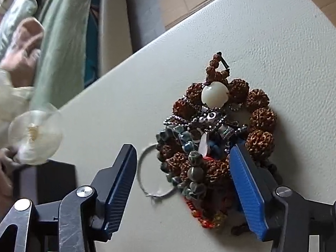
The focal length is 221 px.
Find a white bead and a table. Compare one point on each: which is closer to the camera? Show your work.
White bead: pixel (214, 94), depth ≈ 15.4 cm
Table: pixel (320, 134), depth ≈ 12.8 cm
Comparison: 12.8 < 15.4
Closer to the camera: table
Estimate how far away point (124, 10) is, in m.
0.954
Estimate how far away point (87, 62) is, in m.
0.576
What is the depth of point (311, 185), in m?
0.120
